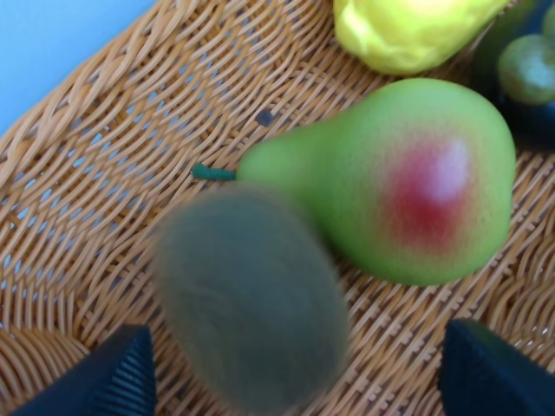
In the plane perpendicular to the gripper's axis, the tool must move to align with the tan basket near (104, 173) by 7 centimetres left and 1 centimetre up.
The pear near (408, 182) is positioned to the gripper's right.
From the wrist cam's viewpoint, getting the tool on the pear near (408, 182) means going up.
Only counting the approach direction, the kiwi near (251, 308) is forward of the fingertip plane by 3 centimetres.
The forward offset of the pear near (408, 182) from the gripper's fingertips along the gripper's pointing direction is 5 centimetres.
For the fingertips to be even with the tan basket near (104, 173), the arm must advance 9 centimetres.
